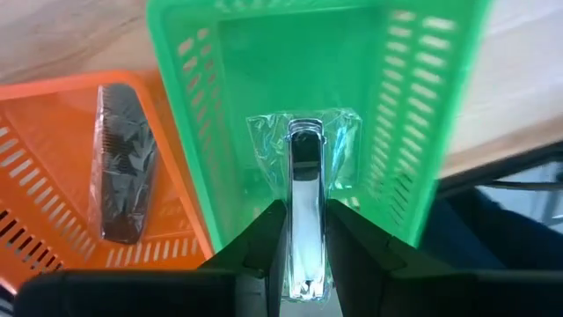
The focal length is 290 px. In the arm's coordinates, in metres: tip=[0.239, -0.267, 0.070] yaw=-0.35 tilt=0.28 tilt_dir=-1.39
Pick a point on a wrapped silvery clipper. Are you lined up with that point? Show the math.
Wrapped silvery clipper: pixel (304, 184)
Spot straight below the gripper: (309, 210)
Error right in the image ≈ -0.003 m
Error up in the image ≈ 0.013 m
Image right, in the arm's axes = (cos(yaw), sin(yaw)) = (cos(-0.35), sin(-0.35)) = (0.939, -0.343)
Image up, in the arm's axes = (-sin(yaw), cos(yaw)) = (0.343, 0.939)
Move = error right × image right + error up × image up = -0.003 × (0.939, -0.343) + 0.013 × (0.343, 0.939) = (0.002, 0.013) m
Target = tip + move = (0.239, -0.267) + (0.002, 0.013) = (0.241, -0.254) m
Length of the move = √(0.002² + 0.013²) = 0.013 m
Lined up (within 0.02 m)? 0.013 < 0.02, so yes
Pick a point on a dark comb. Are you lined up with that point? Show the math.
Dark comb: pixel (119, 163)
Spot straight below the gripper: (309, 210)
Error right in the image ≈ -0.100 m
Error up in the image ≈ -0.020 m, after correcting for the viewing angle (in raw pixels, the point is above the landing spot)
Image right, in the arm's axes = (cos(yaw), sin(yaw)) = (cos(-0.35), sin(-0.35)) = (0.939, -0.343)
Image up, in the arm's axes = (-sin(yaw), cos(yaw)) = (0.343, 0.939)
Move = error right × image right + error up × image up = -0.100 × (0.939, -0.343) + (-0.020) × (0.343, 0.939) = (-0.101, 0.016) m
Target = tip + move = (0.239, -0.267) + (-0.101, 0.016) = (0.138, -0.251) m
Length of the move = √((-0.101)² + 0.016²) = 0.102 m
Lined up (within 0.02 m)? 0.102 ≥ 0.02, so no
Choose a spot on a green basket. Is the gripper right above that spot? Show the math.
Green basket: pixel (400, 132)
Spot straight below the gripper: (309, 210)
Error right in the image ≈ 0.059 m
Error up in the image ≈ 0.005 m
Image right, in the arm's axes = (cos(yaw), sin(yaw)) = (cos(-0.35), sin(-0.35)) = (0.939, -0.343)
Image up, in the arm's axes = (-sin(yaw), cos(yaw)) = (0.343, 0.939)
Move = error right × image right + error up × image up = 0.059 × (0.939, -0.343) + 0.005 × (0.343, 0.939) = (0.057, -0.016) m
Target = tip + move = (0.239, -0.267) + (0.057, -0.016) = (0.296, -0.283) m
Length of the move = √(0.057² + (-0.016)²) = 0.059 m
Lined up (within 0.02 m)? 0.059 ≥ 0.02, so no
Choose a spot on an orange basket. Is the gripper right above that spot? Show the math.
Orange basket: pixel (53, 114)
Spot straight below the gripper: (309, 210)
Error right in the image ≈ -0.127 m
Error up in the image ≈ 0.013 m
Image right, in the arm's axes = (cos(yaw), sin(yaw)) = (cos(-0.35), sin(-0.35)) = (0.939, -0.343)
Image up, in the arm's axes = (-sin(yaw), cos(yaw)) = (0.343, 0.939)
Move = error right × image right + error up × image up = -0.127 × (0.939, -0.343) + 0.013 × (0.343, 0.939) = (-0.115, 0.056) m
Target = tip + move = (0.239, -0.267) + (-0.115, 0.056) = (0.124, -0.211) m
Length of the move = √((-0.115)² + 0.056²) = 0.128 m
Lined up (within 0.02 m)? 0.128 ≥ 0.02, so no
